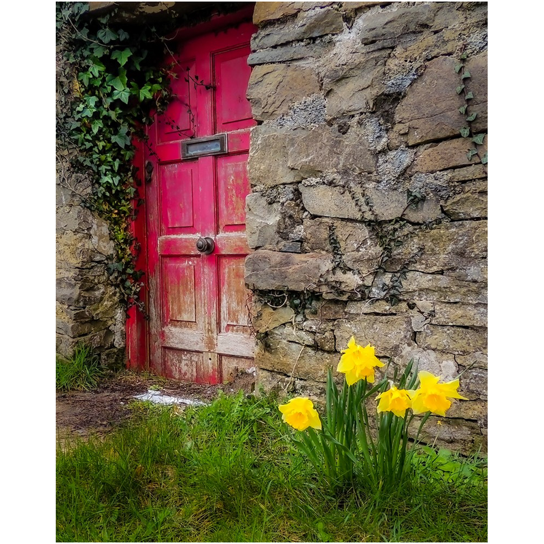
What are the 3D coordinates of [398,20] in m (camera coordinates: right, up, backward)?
(0.56, 1.11, -2.11)

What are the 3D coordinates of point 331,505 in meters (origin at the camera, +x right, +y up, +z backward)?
(0.20, -0.80, -1.65)

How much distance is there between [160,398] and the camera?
2.94 metres

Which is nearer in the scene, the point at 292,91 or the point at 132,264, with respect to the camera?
the point at 292,91

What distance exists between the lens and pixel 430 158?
81.3 inches

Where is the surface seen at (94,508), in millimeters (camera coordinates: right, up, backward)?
(-641, -857, -1734)

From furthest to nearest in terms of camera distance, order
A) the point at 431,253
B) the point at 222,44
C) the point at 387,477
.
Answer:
the point at 222,44
the point at 431,253
the point at 387,477

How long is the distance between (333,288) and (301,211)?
1.39 ft

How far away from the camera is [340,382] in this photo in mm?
2314

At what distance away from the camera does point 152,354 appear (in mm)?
3482

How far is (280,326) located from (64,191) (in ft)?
6.08

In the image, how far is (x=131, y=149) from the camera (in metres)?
3.37

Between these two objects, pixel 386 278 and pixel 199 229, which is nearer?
pixel 386 278

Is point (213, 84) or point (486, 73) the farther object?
point (213, 84)

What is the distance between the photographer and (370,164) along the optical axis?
220cm

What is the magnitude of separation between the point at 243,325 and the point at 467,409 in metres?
1.44

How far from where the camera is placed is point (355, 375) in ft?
5.22

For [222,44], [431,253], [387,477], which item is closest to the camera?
[387,477]

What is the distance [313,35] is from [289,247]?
1.03 metres

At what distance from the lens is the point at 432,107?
2047mm

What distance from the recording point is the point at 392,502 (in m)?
1.60

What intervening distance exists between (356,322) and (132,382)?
1.77 metres

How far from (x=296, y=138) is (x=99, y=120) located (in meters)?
1.58
